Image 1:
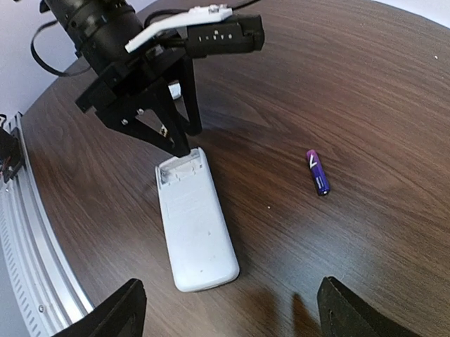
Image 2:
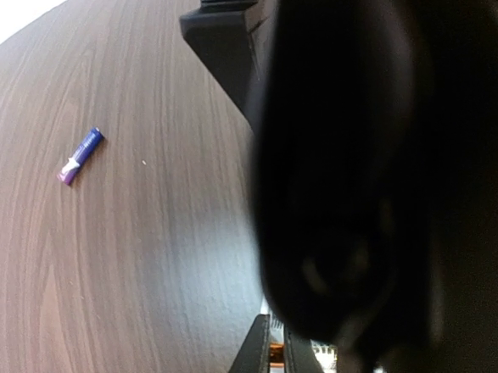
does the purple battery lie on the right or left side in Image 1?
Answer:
Right.
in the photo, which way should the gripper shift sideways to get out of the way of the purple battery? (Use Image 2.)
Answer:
Right.
